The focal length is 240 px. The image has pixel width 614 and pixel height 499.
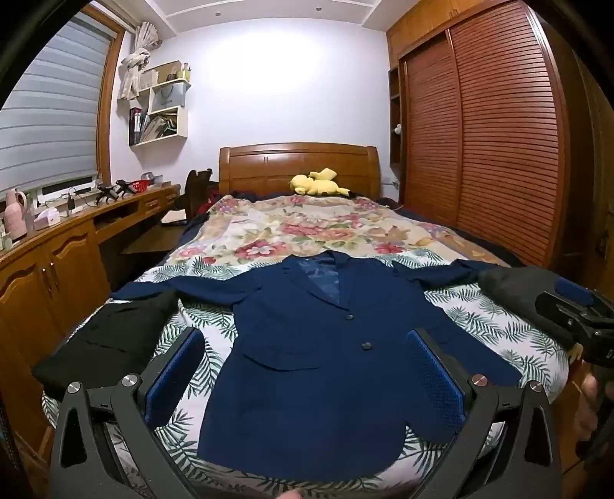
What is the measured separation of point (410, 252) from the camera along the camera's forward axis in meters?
0.801

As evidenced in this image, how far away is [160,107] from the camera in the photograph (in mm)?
1440

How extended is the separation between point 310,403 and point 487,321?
0.460 meters

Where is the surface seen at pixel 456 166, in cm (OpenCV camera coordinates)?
(86.6, -54.5, 115.8)

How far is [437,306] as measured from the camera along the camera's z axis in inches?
19.67

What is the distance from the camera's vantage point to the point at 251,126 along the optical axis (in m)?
1.808

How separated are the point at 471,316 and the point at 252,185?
183.1cm

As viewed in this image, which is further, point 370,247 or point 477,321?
point 370,247

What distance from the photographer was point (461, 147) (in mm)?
1080

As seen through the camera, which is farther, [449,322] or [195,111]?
[195,111]

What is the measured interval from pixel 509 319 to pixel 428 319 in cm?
25.2

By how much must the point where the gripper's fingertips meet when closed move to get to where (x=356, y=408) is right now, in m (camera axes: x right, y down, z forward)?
(0.061, 0.161, 0.137)

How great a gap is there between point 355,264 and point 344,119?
1.693 metres

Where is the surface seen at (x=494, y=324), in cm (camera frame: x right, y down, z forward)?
(44.4, 15.7, 43.5)

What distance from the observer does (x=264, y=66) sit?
1.623 meters

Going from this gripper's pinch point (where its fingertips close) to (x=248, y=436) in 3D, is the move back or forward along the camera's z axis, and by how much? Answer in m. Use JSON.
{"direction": "forward", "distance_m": 0.092}

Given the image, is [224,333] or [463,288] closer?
[224,333]

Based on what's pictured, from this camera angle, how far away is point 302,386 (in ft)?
1.019

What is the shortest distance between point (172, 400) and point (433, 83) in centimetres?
191.4

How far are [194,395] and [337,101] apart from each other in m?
2.218

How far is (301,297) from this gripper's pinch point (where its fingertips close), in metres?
0.417

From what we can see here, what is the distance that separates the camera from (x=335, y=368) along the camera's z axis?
0.349 metres

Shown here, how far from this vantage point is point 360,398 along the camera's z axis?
283 mm

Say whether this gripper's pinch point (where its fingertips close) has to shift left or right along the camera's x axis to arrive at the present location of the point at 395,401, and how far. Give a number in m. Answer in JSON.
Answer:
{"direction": "right", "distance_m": 0.116}

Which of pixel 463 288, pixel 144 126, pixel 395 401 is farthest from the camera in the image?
pixel 144 126

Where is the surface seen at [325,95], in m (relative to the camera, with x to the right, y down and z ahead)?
(0.142, -1.439, 1.756)

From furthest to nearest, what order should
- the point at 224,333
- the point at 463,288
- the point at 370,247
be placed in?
the point at 370,247
the point at 463,288
the point at 224,333
